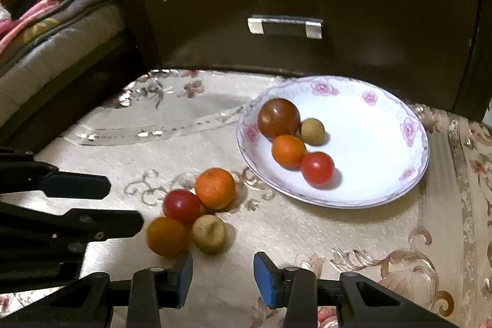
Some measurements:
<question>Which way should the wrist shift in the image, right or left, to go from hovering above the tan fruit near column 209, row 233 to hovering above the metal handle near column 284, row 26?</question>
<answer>right</answer>
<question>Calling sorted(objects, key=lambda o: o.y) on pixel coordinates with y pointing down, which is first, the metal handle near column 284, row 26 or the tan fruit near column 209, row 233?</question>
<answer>the metal handle</answer>
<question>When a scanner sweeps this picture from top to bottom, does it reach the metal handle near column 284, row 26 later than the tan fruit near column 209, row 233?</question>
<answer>no</answer>
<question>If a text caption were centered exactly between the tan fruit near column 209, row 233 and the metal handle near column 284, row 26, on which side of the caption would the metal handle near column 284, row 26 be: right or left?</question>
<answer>right</answer>
